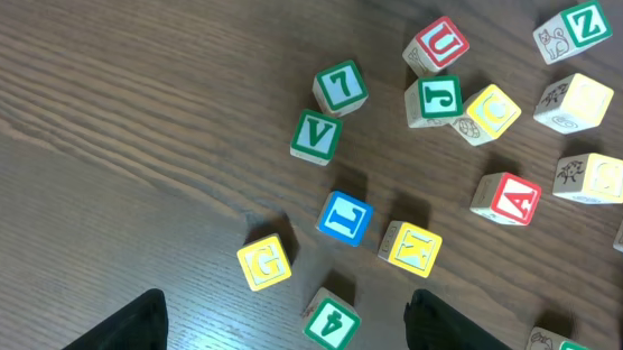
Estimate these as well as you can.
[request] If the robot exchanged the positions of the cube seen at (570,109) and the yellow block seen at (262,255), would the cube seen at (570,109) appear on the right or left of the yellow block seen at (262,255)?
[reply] left
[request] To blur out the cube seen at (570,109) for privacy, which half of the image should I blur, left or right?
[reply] right
